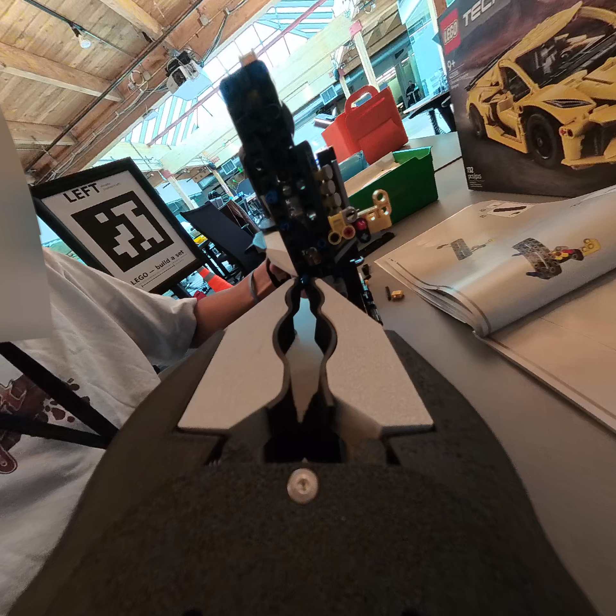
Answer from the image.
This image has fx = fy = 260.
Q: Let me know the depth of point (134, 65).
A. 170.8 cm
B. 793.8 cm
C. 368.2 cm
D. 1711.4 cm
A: C.
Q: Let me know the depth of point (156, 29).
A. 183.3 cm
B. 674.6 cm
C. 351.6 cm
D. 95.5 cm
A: C.
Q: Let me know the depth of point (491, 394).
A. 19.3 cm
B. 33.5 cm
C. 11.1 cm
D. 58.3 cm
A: A.
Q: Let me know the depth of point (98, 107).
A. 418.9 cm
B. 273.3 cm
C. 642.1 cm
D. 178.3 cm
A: A.
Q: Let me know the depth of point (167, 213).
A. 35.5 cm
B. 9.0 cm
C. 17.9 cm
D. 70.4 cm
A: D.
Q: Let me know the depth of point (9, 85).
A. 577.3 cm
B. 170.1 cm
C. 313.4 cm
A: C.
